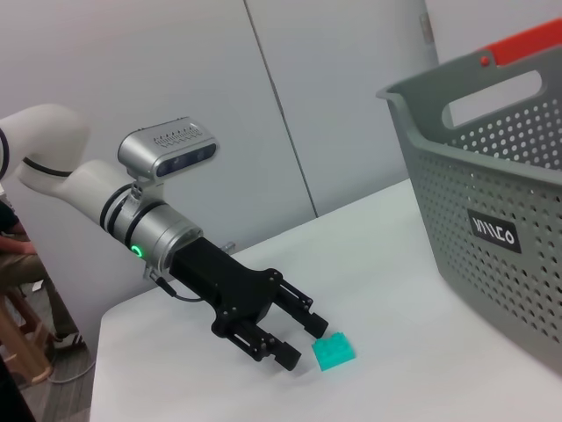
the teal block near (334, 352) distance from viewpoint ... 47.2 centimetres
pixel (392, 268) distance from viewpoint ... 59.6 centimetres
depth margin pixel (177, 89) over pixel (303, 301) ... 27.3 centimetres
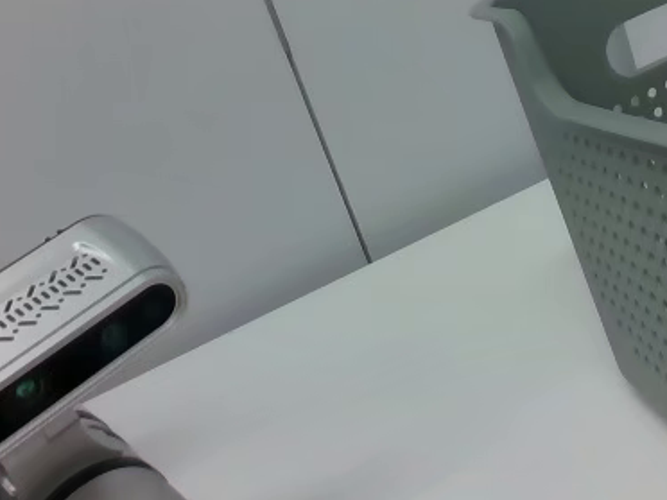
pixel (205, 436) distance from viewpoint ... 67.2 centimetres
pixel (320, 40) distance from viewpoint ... 83.2 centimetres
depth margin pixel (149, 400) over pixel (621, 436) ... 26.4 centimetres
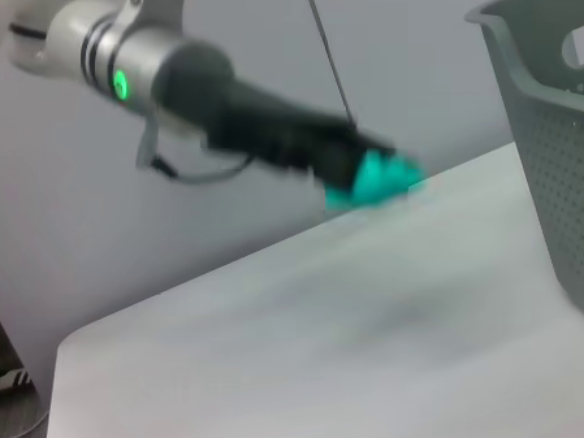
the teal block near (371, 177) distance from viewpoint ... 46.5 centimetres
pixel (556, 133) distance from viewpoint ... 41.2 centimetres
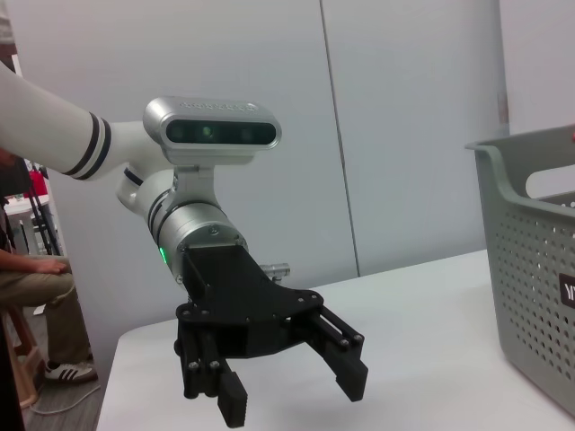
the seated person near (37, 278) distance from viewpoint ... 223.7 centimetres
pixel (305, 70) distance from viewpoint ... 80.2 centimetres
